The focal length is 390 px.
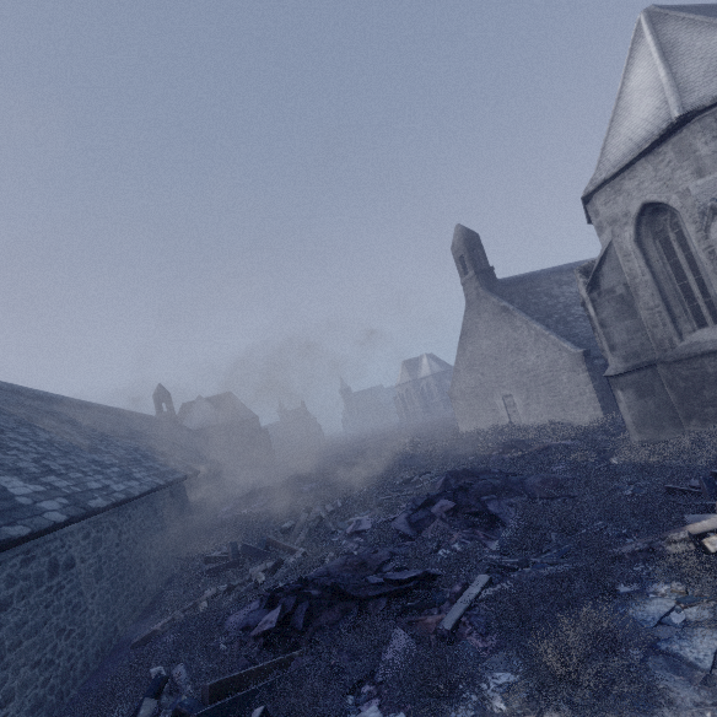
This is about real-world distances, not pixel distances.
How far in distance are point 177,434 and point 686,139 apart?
3471 cm

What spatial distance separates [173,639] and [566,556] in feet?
22.2

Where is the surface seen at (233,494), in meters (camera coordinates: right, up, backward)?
(-10.22, -11.15, -31.45)

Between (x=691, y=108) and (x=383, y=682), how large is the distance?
12.7 m

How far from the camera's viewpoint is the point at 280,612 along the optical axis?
19.0ft

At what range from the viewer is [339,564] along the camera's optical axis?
7725 mm

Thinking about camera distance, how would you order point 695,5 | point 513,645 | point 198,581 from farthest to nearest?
point 695,5 → point 198,581 → point 513,645

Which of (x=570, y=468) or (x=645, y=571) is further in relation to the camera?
(x=570, y=468)

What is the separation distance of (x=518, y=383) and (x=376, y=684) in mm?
20160

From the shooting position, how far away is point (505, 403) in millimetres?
24439

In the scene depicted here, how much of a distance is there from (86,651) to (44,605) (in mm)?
1540

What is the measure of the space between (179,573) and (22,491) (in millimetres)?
6019

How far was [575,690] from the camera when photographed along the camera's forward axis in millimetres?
3452

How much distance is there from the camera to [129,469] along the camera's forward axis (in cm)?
1302

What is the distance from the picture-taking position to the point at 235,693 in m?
4.43

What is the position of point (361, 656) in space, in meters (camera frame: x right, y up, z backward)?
(0.03, -3.76, -4.81)

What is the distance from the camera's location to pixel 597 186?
11586mm

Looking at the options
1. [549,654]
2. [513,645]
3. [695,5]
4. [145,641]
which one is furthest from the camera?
[695,5]

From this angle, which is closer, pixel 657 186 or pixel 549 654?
pixel 549 654

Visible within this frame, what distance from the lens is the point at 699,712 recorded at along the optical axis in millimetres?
3163

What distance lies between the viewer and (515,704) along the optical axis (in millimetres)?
3591

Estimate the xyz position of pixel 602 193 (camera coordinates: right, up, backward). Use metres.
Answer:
(6.92, 4.67, -11.58)

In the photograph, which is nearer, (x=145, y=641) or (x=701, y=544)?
(x=701, y=544)
